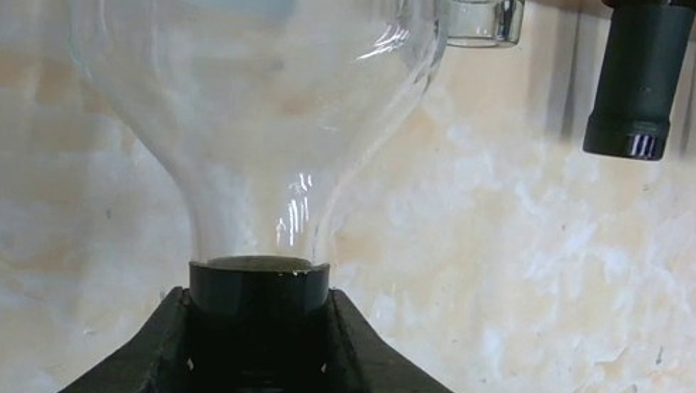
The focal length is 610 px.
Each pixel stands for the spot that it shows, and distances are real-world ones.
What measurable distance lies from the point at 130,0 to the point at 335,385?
8.2 centimetres

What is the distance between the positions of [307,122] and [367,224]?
0.381ft

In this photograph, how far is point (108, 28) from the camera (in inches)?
4.42

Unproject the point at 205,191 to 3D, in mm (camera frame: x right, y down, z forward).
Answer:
(-29, -1, 119)

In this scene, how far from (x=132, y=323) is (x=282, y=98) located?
0.339 ft

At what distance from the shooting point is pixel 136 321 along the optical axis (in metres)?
0.183

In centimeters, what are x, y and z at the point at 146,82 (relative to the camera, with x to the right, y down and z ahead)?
(-3.9, -2.2, 11.3)

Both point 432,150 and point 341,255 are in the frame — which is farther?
point 432,150

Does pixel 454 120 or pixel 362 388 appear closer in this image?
pixel 362 388

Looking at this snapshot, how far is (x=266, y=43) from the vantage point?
4.51 inches

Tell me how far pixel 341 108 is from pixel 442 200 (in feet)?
0.452

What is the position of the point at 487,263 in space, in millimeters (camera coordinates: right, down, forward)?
(58, 29, 272)

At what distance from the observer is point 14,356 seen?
163mm

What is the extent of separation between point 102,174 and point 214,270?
0.076 metres

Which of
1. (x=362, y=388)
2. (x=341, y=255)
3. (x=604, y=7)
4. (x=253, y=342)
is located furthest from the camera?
(x=604, y=7)

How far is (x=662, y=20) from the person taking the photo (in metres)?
0.250

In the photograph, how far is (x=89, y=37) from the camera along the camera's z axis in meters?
0.114

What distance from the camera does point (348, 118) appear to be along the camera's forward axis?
123mm

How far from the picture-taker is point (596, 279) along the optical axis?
1.040 ft

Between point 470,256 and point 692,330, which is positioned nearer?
point 470,256

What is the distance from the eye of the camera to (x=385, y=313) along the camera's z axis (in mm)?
242

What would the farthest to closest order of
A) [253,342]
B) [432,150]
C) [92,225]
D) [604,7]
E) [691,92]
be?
[691,92]
[604,7]
[432,150]
[92,225]
[253,342]

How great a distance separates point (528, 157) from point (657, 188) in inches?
3.92
